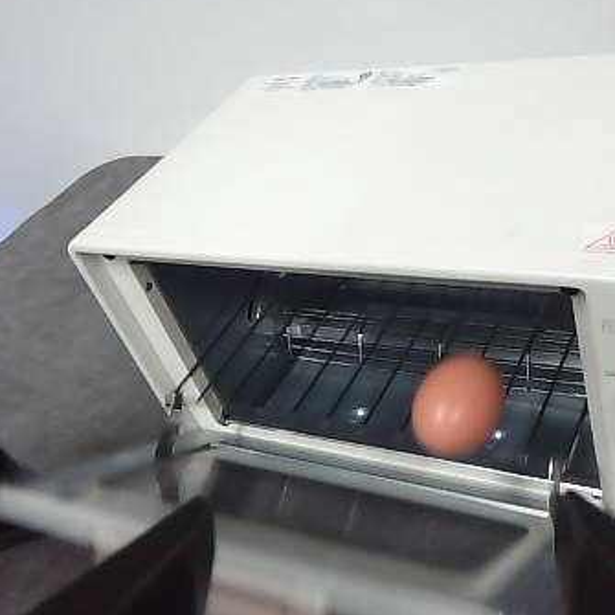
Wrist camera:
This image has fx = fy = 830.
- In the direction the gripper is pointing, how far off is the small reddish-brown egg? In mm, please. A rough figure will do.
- Roughly 290 millimeters.
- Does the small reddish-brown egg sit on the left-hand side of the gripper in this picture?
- No.
